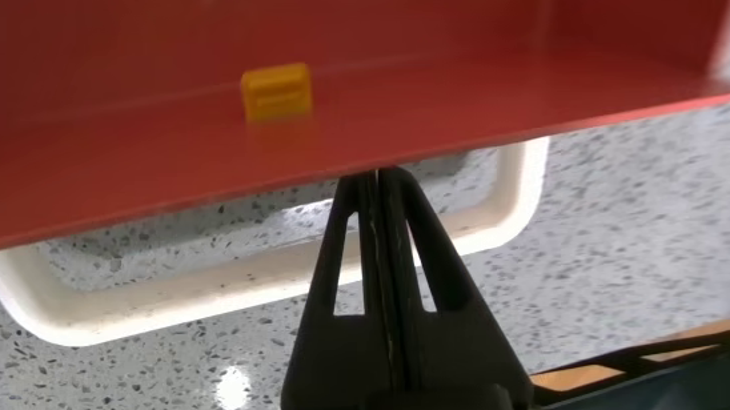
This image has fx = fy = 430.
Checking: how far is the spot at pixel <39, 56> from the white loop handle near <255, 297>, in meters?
0.086m or so.
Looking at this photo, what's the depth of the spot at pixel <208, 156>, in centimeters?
Around 8.3cm.
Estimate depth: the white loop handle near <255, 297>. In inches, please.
4.9in, roughly.
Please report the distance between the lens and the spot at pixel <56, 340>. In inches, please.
Maybe 4.2in.
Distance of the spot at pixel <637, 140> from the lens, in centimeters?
18.3cm from the camera.
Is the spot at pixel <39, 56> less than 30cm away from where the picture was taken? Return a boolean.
true
